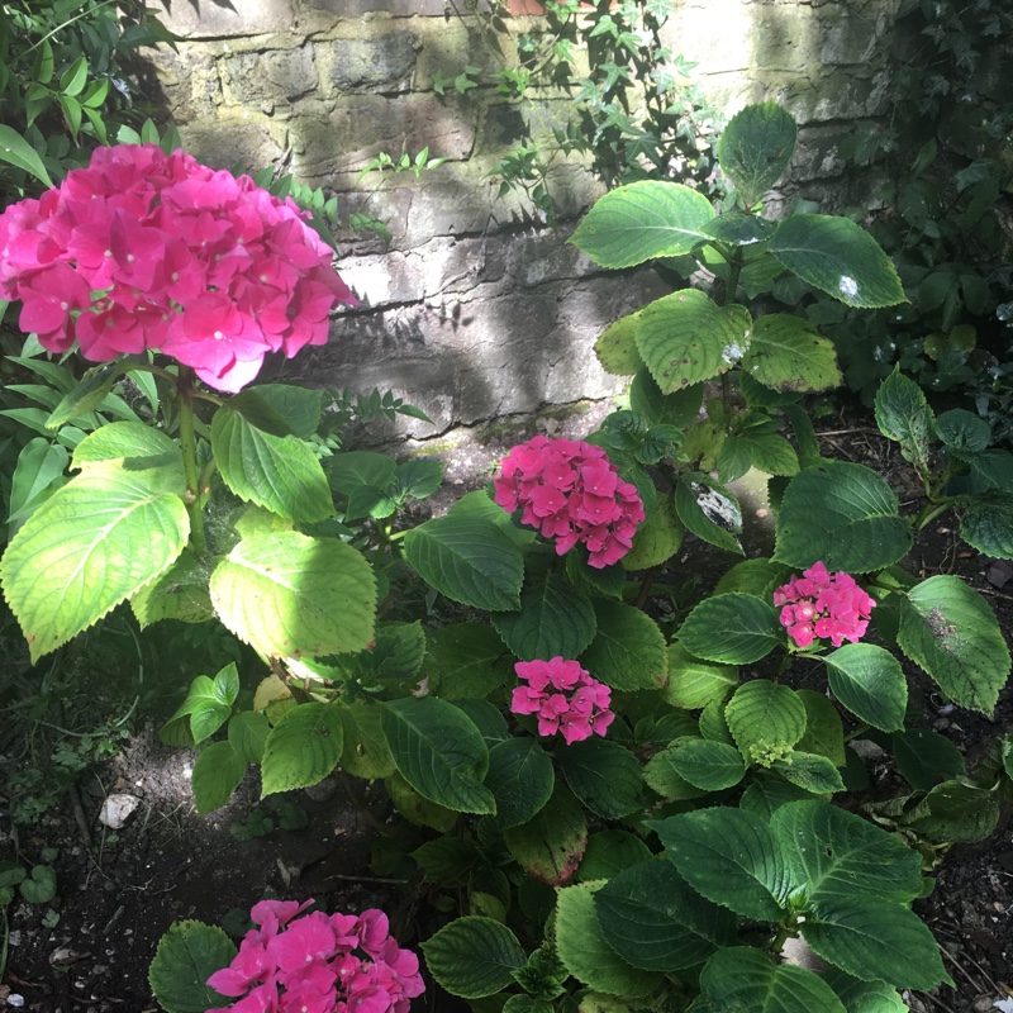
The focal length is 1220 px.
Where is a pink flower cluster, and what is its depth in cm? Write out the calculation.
Location: (571, 497)
Edge pixels: (507, 455), (632, 536)
Size in pixels = √((632 − 507)² + (536 − 455)²) = 149 px
Real size ≈ 13.3 cm
Distance = focal length × real size ÷ size in pixels = 1220 × 13.3 ÷ 149 = 108.9 cm
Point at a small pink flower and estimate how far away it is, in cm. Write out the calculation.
Location: (823, 607)
Edge pixels: (774, 600), (870, 614)
Size in pixels = √((870 − 774)² + (614 − 600)²) = 97 px
Real size ≈ 8.9 cm
Distance = focal length × real size ÷ size in pixels = 1220 × 8.9 ÷ 97 = 111.9 cm
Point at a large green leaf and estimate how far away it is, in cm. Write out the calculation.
Location: (295, 595)
Edge pixels: (212, 581), (375, 608)
Size in pixels = √((375 − 212)² + (608 − 581)²) = 165 px
Real size ≈ 12.5 cm
Distance = focal length × real size ÷ size in pixels = 1220 × 12.5 ÷ 165 = 92.4 cm
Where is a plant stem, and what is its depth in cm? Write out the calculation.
Location: (191, 460)
Edge pixels: (184, 366), (199, 553)
Size in pixels = √((199 − 184)² + (553 − 366)²) = 188 px
Real size ≈ 14.2 cm
Distance = focal length × real size ÷ size in pixels = 1220 × 14.2 ÷ 188 = 92.1 cm
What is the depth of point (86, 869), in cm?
128.6
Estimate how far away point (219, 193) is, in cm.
84.6
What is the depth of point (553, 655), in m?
1.09
